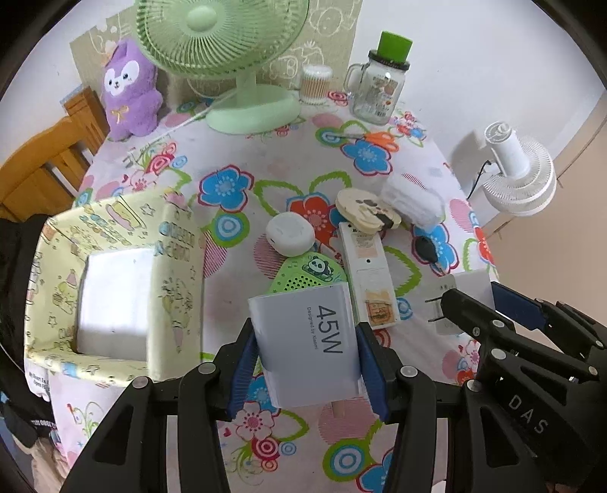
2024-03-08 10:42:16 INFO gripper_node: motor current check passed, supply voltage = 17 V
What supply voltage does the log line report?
17 V

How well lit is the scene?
Brightly and evenly lit

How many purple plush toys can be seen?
There is one purple plush toy.

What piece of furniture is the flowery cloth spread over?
Table

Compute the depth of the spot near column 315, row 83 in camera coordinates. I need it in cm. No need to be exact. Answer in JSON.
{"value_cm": 33}

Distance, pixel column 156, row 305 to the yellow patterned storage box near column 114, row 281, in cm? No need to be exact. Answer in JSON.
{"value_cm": 16}

